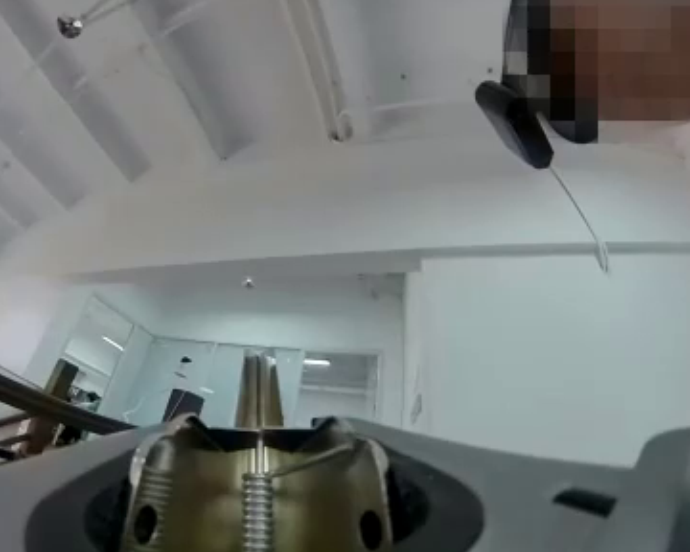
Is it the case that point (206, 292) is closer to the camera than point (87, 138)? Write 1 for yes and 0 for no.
0
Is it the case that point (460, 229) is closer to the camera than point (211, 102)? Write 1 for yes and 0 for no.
1
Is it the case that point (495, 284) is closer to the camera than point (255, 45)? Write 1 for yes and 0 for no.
1
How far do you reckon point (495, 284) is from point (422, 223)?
Approximately 55cm.
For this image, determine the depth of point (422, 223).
Approximately 183cm.
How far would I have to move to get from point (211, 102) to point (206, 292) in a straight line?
Approximately 314cm.
